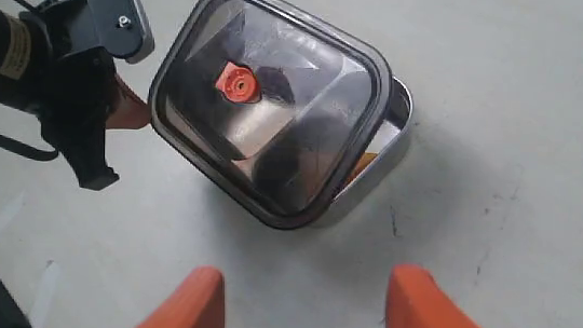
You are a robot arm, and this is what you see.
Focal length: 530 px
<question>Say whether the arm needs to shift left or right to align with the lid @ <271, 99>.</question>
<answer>The lid @ <271, 99>? left.</answer>
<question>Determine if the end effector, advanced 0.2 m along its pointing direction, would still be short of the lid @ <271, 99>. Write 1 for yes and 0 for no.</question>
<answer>1</answer>
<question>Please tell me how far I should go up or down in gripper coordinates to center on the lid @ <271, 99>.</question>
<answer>Shift 0.038 m down.</answer>
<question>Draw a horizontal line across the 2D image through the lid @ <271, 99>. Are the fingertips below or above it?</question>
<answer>The fingertips appear below the lid @ <271, 99> in the 2D image.</answer>
